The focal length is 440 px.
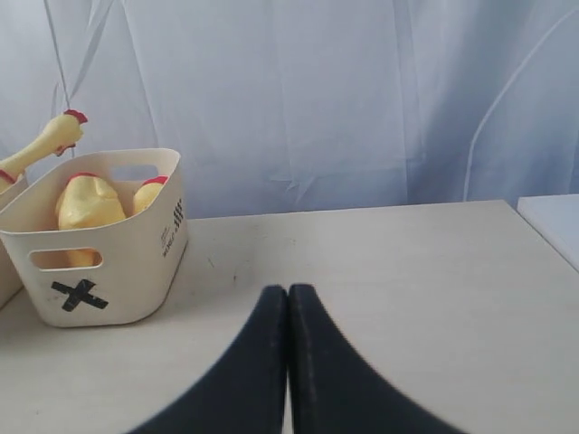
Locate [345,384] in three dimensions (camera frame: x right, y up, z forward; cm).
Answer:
(0.9, -3.0, 7.1)

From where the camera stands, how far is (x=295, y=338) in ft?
0.29

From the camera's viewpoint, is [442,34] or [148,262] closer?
[148,262]

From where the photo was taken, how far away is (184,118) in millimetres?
816

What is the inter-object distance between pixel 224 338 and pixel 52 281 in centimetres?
20.3

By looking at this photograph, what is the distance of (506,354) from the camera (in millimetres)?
464

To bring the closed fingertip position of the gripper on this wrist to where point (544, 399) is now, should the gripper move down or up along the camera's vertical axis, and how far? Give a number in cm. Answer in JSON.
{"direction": "down", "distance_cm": 15.4}

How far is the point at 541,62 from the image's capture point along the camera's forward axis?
75.9 centimetres

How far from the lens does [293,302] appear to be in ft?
0.34

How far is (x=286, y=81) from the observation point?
77.9 centimetres

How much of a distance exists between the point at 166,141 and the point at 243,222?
0.757 feet

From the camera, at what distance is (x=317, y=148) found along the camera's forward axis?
840 mm

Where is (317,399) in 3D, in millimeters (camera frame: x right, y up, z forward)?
(4, -30, 67)

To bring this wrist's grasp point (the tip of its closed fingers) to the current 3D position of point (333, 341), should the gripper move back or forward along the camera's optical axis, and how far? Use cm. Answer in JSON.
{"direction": "back", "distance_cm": 3.4}

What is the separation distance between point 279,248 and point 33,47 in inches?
21.28

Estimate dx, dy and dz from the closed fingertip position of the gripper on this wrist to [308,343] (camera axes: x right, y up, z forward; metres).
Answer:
(0.005, 0.004, -0.034)

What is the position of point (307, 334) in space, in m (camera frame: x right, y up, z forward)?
(0.004, -0.027, 0.089)

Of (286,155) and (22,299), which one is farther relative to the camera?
(286,155)

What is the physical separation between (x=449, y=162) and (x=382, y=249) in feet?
0.97

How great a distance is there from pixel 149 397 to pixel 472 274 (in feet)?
1.36

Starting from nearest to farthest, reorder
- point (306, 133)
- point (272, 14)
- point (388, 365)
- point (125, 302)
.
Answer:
point (388, 365) < point (125, 302) < point (272, 14) < point (306, 133)

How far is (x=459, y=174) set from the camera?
0.86 meters

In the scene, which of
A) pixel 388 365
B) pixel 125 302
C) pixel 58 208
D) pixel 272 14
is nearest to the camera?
pixel 388 365

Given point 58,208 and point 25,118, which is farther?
point 25,118

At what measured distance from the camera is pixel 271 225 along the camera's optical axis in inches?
29.00

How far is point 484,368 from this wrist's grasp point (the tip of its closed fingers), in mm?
409

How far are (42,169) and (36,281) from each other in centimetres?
27.6
